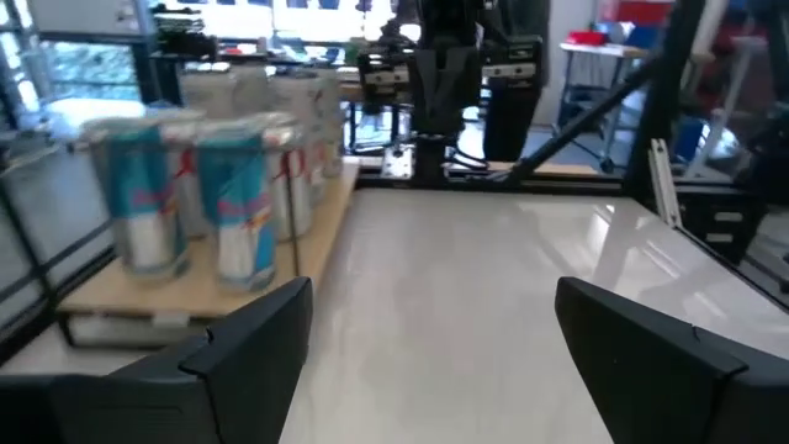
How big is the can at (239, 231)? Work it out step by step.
Physical size ≈ 13.5 cm
Edge pixels: (227, 124), (247, 290)
Apparent size = √((247 - 227)² + (290 - 124)²) = 167 px
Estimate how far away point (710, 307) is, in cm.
44.6
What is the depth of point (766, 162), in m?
0.641
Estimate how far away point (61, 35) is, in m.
3.497
